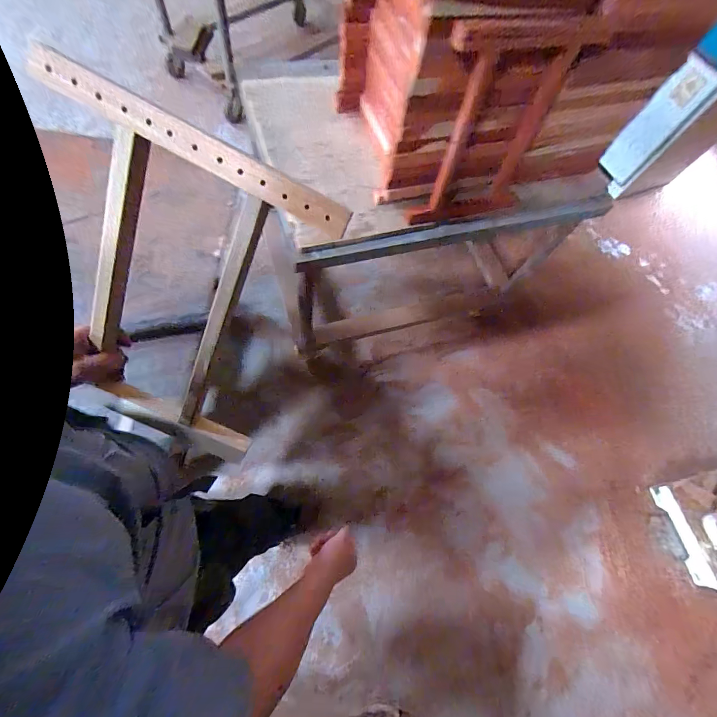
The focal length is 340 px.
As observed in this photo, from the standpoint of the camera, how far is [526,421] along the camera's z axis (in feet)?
4.886

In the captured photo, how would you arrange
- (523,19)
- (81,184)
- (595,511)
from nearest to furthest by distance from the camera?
(81,184) → (523,19) → (595,511)

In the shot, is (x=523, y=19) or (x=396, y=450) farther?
(x=396, y=450)

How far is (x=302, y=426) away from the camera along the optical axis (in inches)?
54.37

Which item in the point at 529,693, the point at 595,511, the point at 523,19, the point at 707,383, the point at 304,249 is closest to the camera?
the point at 523,19

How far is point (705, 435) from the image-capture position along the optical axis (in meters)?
1.603

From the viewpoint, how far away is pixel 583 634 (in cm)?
116.7

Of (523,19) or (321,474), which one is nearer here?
(523,19)

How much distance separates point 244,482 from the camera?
48.61 inches

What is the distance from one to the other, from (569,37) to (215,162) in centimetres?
68.4

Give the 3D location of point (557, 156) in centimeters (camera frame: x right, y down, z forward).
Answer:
(52.1, -53.0, 90.3)

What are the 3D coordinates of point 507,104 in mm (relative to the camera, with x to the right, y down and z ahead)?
(315, -537, 729)

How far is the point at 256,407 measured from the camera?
4.507 feet

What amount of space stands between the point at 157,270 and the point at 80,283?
39.1cm

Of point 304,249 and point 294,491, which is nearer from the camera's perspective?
point 304,249

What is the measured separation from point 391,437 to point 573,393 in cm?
92.5

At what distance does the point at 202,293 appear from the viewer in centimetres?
81.1

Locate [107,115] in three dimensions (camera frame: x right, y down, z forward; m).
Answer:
(-0.245, -0.236, 0.336)

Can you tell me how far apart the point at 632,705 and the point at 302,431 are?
150.4cm

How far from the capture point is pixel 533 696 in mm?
1023

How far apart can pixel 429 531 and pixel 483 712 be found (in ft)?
1.622

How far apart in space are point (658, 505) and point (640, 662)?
0.543 m

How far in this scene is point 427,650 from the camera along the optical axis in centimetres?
119.2
